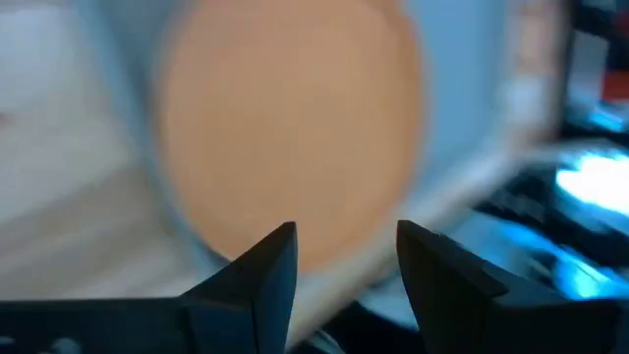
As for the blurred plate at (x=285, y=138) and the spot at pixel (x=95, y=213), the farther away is the blurred plate at (x=285, y=138).
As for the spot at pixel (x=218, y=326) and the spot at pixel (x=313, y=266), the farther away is the spot at pixel (x=313, y=266).
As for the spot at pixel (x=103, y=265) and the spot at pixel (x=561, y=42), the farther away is the spot at pixel (x=561, y=42).
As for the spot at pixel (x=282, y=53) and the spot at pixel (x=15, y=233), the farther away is the spot at pixel (x=282, y=53).
